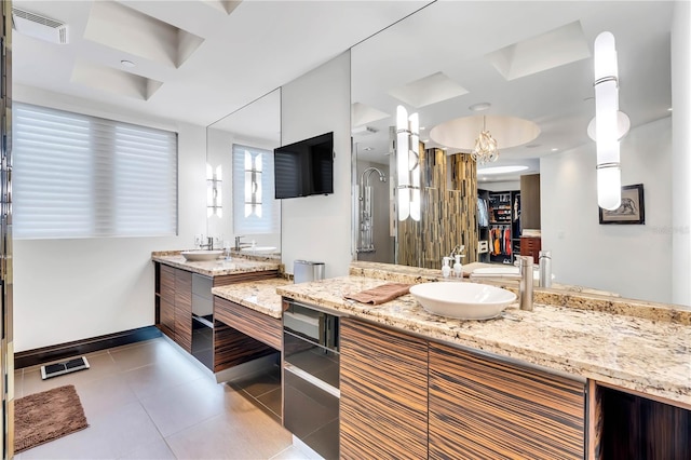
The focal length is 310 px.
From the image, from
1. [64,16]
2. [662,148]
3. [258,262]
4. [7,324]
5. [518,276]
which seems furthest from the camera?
[258,262]

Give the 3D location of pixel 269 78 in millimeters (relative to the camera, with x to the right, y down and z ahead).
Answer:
(-666, -1328, 2709)

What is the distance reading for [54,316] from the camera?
3.05m

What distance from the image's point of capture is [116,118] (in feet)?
11.1

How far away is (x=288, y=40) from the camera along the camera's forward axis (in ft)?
6.98

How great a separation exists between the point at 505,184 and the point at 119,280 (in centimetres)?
388

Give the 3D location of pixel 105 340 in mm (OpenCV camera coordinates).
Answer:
(-2592, 1194, 3340)

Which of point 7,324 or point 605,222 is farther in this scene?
point 605,222

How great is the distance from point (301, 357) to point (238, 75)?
2.34m

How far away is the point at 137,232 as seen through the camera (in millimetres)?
3576

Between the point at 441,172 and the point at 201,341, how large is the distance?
2.43m

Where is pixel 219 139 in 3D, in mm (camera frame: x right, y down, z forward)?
(-1553, -1113, 3822)

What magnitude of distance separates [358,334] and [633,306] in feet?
3.62

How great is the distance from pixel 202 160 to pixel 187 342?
2.27m

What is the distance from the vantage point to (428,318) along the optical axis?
1.22 metres

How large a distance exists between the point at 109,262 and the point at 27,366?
1109 mm

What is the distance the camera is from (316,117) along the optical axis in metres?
2.55

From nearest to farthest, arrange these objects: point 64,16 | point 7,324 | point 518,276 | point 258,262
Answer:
point 7,324 → point 518,276 → point 64,16 → point 258,262

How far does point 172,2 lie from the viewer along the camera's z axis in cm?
181

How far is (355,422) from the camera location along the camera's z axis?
141 cm

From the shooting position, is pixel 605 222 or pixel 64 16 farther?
pixel 64 16

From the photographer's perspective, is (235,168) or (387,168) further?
(235,168)

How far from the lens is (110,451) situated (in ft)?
5.92
